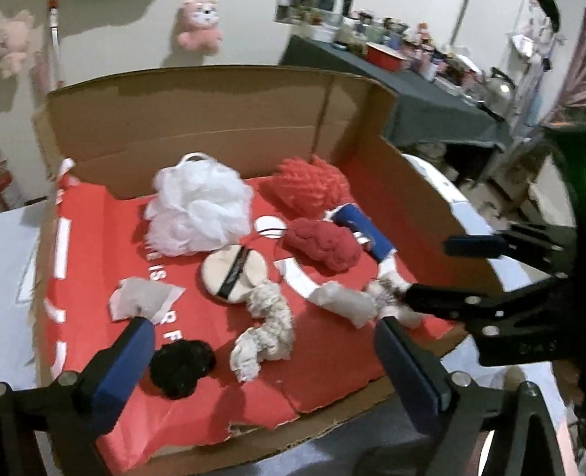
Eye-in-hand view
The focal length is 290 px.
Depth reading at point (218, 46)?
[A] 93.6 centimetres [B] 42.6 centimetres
A
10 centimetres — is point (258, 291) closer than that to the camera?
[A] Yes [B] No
B
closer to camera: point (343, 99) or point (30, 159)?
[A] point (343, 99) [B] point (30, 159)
A
